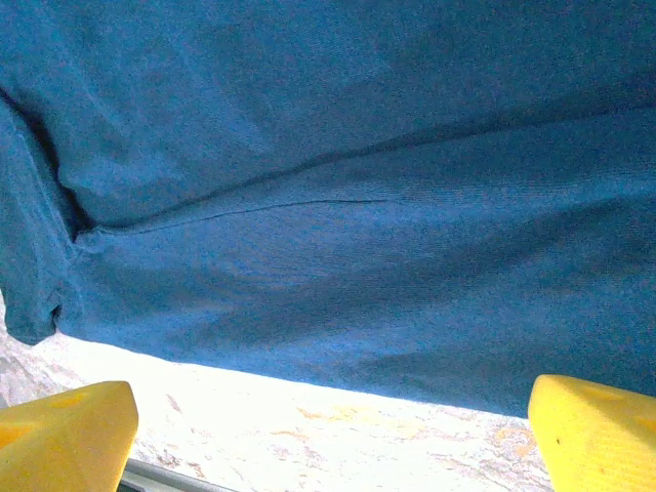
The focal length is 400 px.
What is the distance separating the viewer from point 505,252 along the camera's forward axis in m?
0.139

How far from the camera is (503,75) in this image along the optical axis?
0.122 meters

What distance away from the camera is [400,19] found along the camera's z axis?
13.2 centimetres

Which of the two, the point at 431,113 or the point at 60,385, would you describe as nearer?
the point at 431,113

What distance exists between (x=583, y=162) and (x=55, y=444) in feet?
0.472

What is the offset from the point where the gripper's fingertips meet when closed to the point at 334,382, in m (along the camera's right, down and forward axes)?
(0.002, 0.034, 0.110)

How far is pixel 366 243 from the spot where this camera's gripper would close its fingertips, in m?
0.085

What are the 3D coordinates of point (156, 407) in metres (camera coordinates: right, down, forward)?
(-0.147, 0.137, 0.338)

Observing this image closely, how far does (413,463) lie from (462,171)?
0.488ft

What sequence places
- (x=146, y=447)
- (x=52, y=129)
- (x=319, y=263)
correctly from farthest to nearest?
(x=146, y=447)
(x=52, y=129)
(x=319, y=263)

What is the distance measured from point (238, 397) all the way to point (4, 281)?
1.002 ft

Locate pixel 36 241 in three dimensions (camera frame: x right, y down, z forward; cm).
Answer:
(-23.6, -0.4, 32.0)

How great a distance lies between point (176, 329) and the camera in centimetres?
26.3

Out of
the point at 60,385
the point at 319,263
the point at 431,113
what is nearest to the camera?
the point at 431,113

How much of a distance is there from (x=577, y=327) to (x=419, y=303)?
55 mm

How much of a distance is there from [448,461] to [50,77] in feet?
1.021

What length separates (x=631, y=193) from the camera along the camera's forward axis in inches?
4.44

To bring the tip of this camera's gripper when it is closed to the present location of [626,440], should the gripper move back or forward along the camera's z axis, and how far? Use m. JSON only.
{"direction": "back", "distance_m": 0.028}

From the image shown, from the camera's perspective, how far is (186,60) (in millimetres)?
184

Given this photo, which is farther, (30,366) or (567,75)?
(30,366)

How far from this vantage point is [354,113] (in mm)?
152

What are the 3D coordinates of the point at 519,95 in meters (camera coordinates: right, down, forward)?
(0.058, -0.046, 0.122)

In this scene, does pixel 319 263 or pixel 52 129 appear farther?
pixel 52 129

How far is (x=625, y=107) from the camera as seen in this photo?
109mm

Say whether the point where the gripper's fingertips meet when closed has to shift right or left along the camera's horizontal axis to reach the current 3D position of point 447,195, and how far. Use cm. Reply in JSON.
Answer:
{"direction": "right", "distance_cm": 4.1}

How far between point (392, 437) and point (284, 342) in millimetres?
72

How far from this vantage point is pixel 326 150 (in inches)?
6.46
